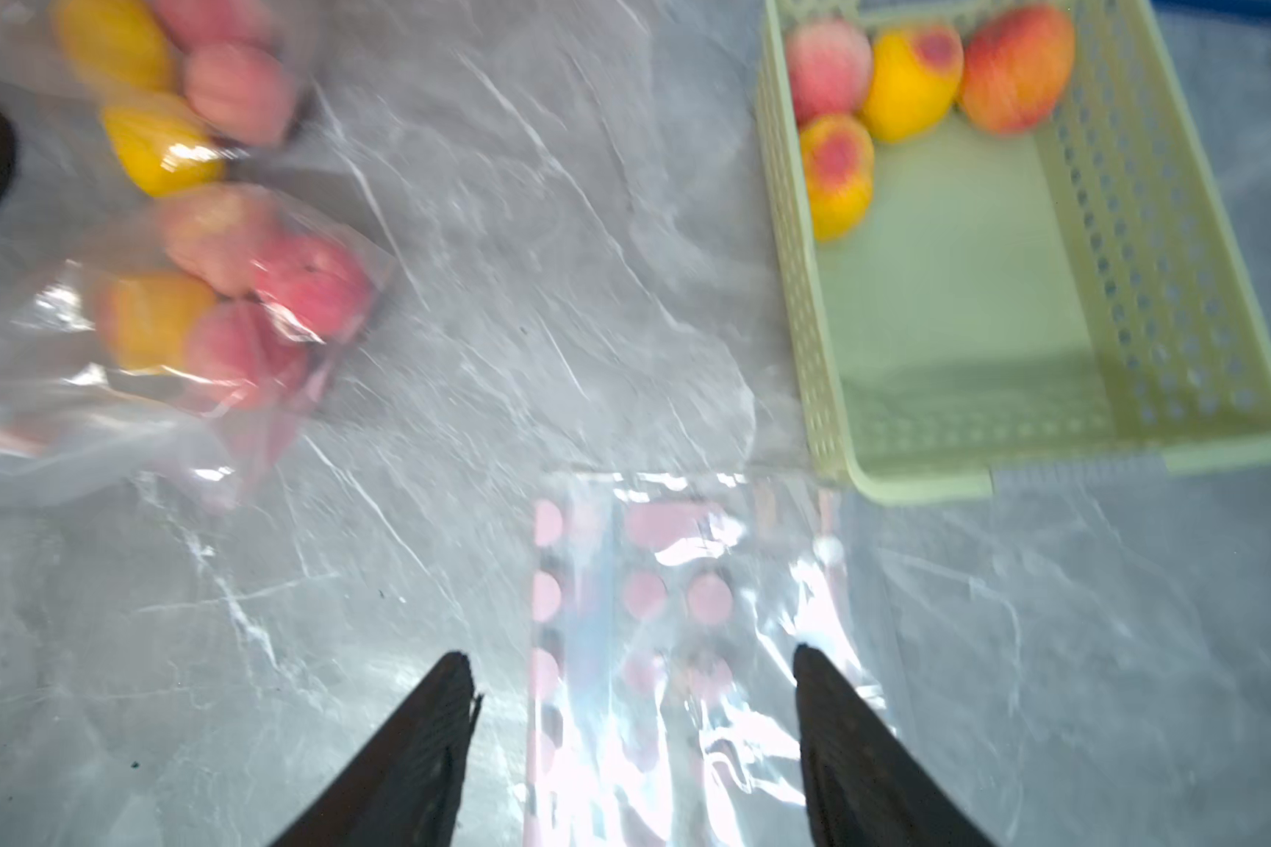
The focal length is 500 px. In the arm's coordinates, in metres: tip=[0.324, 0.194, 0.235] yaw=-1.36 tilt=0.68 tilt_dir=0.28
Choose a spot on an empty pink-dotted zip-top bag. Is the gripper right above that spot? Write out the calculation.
Empty pink-dotted zip-top bag: pixel (675, 590)
Spot straight below the gripper: (655, 564)
Error right in the image ~ 0.012 m
Error up in the image ~ -0.014 m
Image right, in the arm's axes = (cos(yaw), sin(yaw)) = (cos(-1.36), sin(-1.36)) = (0.209, -0.978)
Image up, in the arm's axes = (-sin(yaw), cos(yaw)) = (0.978, 0.209)
Move = error right * image right + error up * image up = 0.012 * (0.209, -0.978) + (-0.014) * (0.978, 0.209) = (-0.011, -0.015) m
New position = tip + move = (0.324, 0.194) + (-0.011, -0.015) = (0.313, 0.179) m
Distance to move = sqrt((-0.011)**2 + (-0.015)**2) = 0.019 m
Lined up (within 0.02 m)? 0.019 < 0.02, so yes
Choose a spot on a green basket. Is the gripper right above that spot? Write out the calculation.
Green basket: pixel (1087, 423)
Spot straight below the gripper: (655, 564)
Error right in the image ~ 0.273 m
Error up in the image ~ 0.084 m
Image right, in the arm's axes = (cos(yaw), sin(yaw)) = (cos(-1.36), sin(-1.36)) = (0.209, -0.978)
Image up, in the arm's axes = (-sin(yaw), cos(yaw)) = (0.978, 0.209)
Move = error right * image right + error up * image up = 0.273 * (0.209, -0.978) + 0.084 * (0.978, 0.209) = (0.139, -0.249) m
New position = tip + move = (0.324, 0.194) + (0.139, -0.249) = (0.463, -0.055) m
Distance to move = sqrt(0.139**2 + (-0.249)**2) = 0.285 m
Lined up (within 0.02 m)? 0.285 >= 0.02, so no
